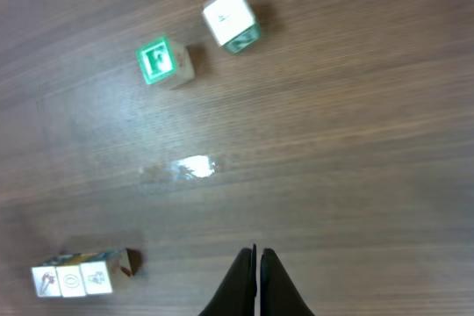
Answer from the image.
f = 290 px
**The cube near (164, 58): how wide in centimeters?**
It's about 3.9 centimeters across.

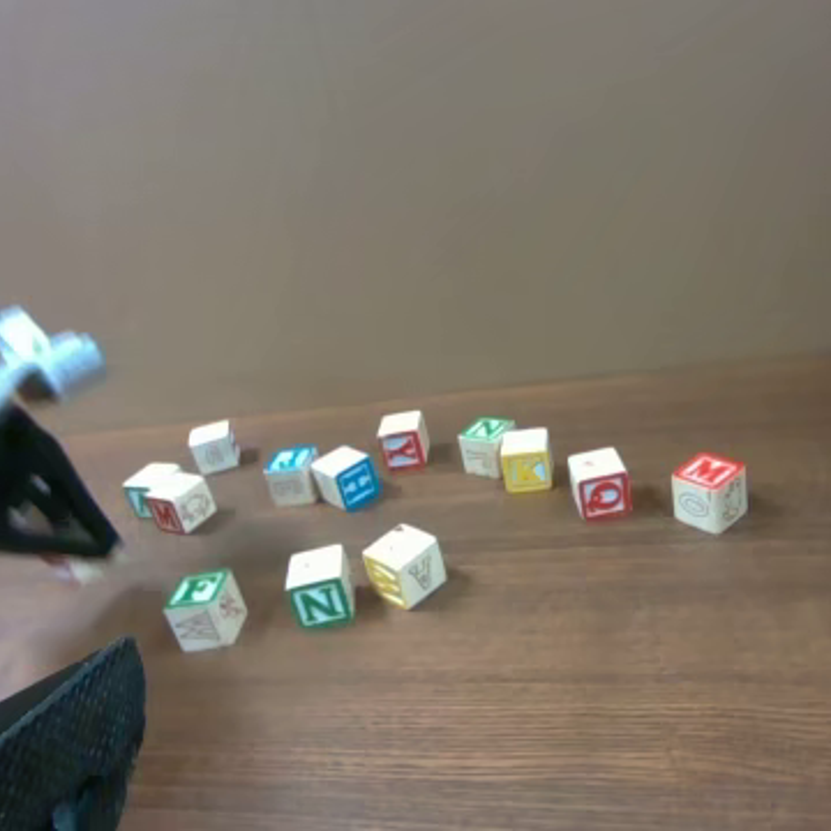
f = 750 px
**The small pale cube near (319, 580): how wide in centimeters?**
It's about 3.3 centimeters across.

